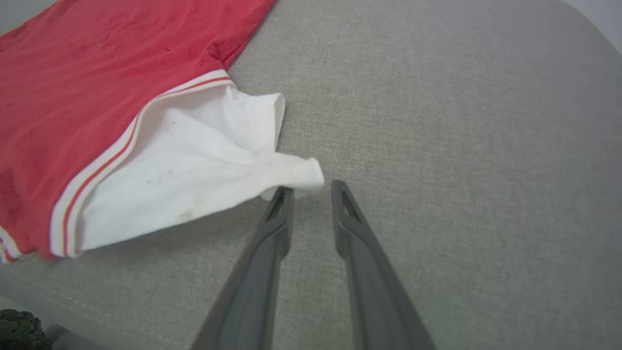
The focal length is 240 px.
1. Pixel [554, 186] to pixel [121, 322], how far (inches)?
Around 11.0 inches.
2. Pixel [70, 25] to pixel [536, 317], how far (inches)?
Around 19.1 inches.
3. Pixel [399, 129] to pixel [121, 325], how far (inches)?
Around 8.4 inches.
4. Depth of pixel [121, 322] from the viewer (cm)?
About 12.9 centimeters.
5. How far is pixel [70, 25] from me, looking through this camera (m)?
Looks like 0.250 meters.
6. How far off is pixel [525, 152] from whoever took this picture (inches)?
It's roughly 6.3 inches from the lens.
